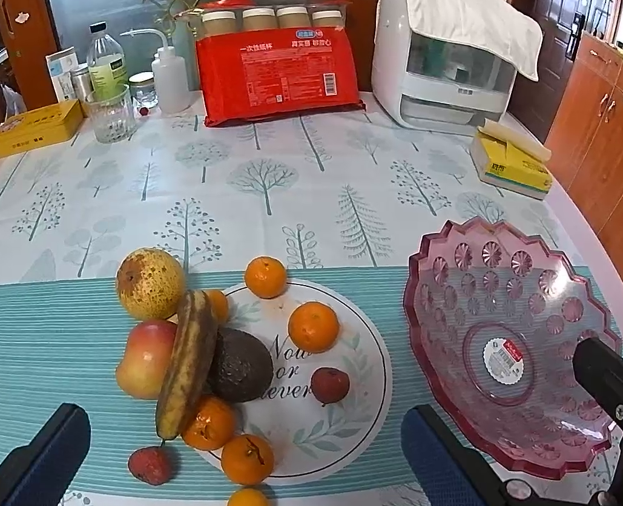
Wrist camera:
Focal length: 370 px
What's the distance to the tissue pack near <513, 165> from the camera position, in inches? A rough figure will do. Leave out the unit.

21

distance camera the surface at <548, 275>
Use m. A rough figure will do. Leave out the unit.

0.38

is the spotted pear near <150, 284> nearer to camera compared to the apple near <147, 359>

no

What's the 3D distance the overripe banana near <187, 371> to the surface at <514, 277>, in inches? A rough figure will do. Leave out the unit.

14

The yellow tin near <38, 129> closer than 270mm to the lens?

no

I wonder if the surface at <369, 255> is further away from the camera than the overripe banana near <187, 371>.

yes

